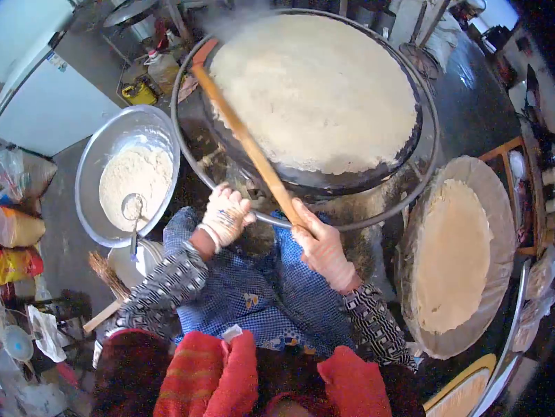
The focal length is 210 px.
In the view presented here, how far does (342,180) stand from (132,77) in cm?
124.8

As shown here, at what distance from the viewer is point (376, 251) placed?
89.7 centimetres

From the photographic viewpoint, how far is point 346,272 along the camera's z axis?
33.4 cm

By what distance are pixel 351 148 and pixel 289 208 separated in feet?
0.674

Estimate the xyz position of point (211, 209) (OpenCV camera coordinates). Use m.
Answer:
(-0.142, 0.003, 0.445)

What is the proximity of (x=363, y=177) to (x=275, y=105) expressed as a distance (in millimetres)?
260

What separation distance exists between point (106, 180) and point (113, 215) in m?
0.170

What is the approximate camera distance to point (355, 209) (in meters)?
0.962

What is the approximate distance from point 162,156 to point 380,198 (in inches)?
39.39

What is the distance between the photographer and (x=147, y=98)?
97.7 cm

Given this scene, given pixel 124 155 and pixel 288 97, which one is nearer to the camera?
pixel 288 97

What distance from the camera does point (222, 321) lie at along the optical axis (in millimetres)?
405

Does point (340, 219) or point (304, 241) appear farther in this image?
point (340, 219)

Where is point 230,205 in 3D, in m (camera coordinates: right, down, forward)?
(-0.098, -0.006, 0.439)

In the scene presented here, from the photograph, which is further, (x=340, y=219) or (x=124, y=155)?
(x=340, y=219)

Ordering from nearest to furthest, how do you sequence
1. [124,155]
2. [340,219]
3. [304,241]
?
[304,241] → [124,155] → [340,219]

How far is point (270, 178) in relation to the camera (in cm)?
39.9

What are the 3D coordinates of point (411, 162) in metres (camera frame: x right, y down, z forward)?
(0.355, -0.117, 0.467)

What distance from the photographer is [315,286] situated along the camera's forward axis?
1.494ft

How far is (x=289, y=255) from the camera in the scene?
508mm

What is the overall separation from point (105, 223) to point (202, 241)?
61.0 cm

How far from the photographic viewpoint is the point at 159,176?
0.728 m

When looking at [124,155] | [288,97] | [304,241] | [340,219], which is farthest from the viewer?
[340,219]
